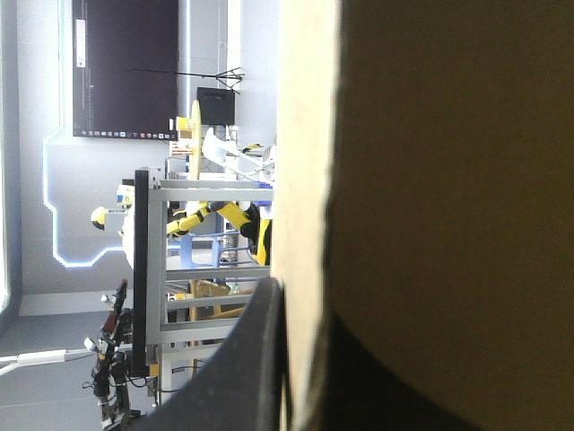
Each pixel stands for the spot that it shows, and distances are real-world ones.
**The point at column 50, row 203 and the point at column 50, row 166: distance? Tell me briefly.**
48.5 centimeters

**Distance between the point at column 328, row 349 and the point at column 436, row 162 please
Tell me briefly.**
About 4.3 centimeters.

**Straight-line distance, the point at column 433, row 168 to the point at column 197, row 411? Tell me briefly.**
About 6.2 centimeters.

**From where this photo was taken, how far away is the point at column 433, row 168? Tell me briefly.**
The depth is 9.1 centimeters.

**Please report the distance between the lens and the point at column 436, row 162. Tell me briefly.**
It's roughly 9.1 centimeters from the lens.

